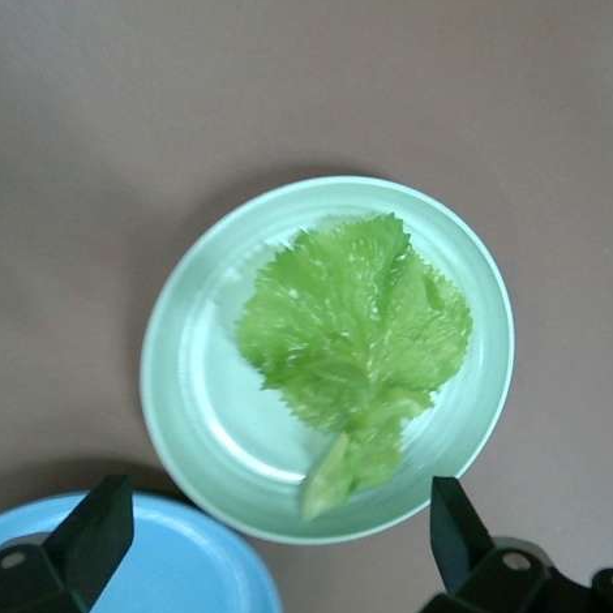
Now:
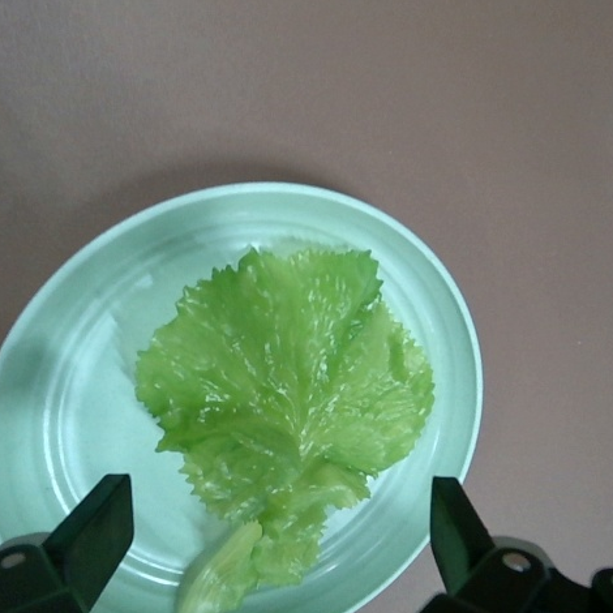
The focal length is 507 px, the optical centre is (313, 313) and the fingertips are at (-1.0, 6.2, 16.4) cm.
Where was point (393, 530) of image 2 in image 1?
[459, 431]
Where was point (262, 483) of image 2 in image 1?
[341, 402]
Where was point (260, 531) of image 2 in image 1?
[348, 439]
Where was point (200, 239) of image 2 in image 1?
[262, 232]
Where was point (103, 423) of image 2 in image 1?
[221, 378]
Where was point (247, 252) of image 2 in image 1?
[298, 234]
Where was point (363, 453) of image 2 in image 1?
[420, 372]
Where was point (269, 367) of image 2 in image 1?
[331, 317]
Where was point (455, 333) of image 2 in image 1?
[478, 264]
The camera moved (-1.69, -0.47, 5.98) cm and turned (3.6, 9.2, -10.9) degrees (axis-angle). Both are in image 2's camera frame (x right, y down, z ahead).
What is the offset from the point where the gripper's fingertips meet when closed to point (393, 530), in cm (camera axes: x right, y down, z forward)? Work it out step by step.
Match in image 1: (459, 431)
Lens distortion: small
Without the rotation = (459, 431) rotated by (-3.6, -9.2, 10.9) degrees = (349, 479)
Disparity in y = 479 - 530 = -51 px
Pixels from centre = 479 - 313 = 166 px
Depth = (focal length · move down - pixels from centre · move ahead) / disparity = (507 · (-0.47) - 166 · 5.98) / (-51) = (-238.29 - 992.68) / (-51) = -1230.97 / (-51) = 24.1 cm
Right of the camera = (x - centre x) · depth / focal length = (393 - 313) · 24.1 / 507 = 3.8 cm
Down from the camera = (y - centre y) · depth / focal length = (530 - 313) · 24.1 / 507 = 10.3 cm
Offset = (right, down, depth) - fingertips = (3.8, 10.3, 24.1) - (-1.0, 6.2, 16.4) = (4.8, 4.1, 7.7) cm
Between the fingers? no
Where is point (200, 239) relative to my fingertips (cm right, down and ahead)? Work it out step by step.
Match in image 1: (262, 232)
Lens distortion: small
Without the rotation = (262, 232) rotated by (-3.6, -9.2, 10.9) degrees = (193, 246)
Disparity in x = 193 - 200 = -7 px, too small to triangulate
Depth ≈ 18.1 cm
Right of the camera = (x - centre x) · depth / focal length = (200 - 313) · 18.1 / 507 = -4.0 cm
Down from the camera = (y - centre y) · depth / focal length = (239 - 313) · 18.1 / 507 = -2.6 cm
Offset = (right, down, depth) - fingertips = (-4.0, -2.6, 18.1) - (-1.0, 6.2, 16.4) = (-3.0, -8.8, 1.7) cm
Between the fingers? no
